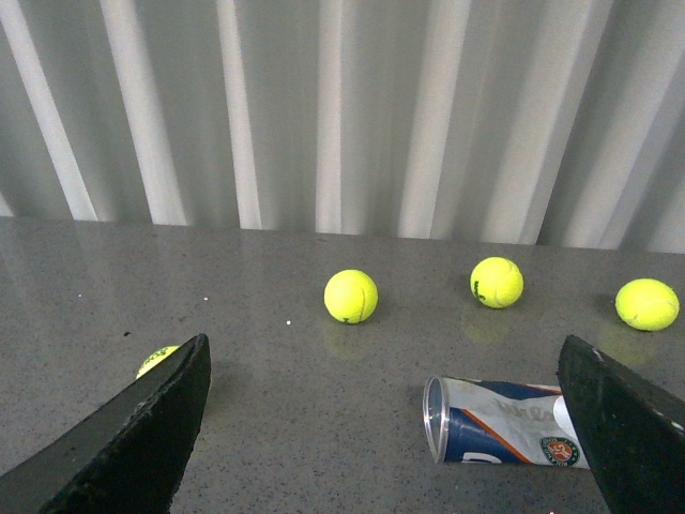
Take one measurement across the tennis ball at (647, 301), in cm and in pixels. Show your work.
Physical size ≈ 6.6 cm
Opposite edges: (647, 278), (647, 330)
Size in the image = 330 - 278 = 52 px
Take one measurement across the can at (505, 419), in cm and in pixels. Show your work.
Physical size ≈ 6.9 cm
Opposite edges: (504, 462), (507, 382)
Size in the image = sqrt((507 - 504)^2 + (462 - 382)^2) = 80 px
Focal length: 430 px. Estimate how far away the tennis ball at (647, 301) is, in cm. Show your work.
Distance = focal length * physical size / size in the image = 430 * 6.6 / 52 = 54.6 cm
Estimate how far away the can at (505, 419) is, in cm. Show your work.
Distance = focal length * physical size / size in the image = 430 * 6.9 / 80 = 37.1 cm
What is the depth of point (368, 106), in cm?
64.8
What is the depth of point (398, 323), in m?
0.56
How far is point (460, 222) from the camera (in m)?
0.75
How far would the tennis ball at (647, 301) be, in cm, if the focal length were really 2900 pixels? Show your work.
Distance = focal length * physical size / size in the image = 2900 * 6.6 / 52 = 368.1 cm
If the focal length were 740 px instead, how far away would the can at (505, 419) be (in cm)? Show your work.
Distance = focal length * physical size / size in the image = 740 * 6.9 / 80 = 63.8 cm
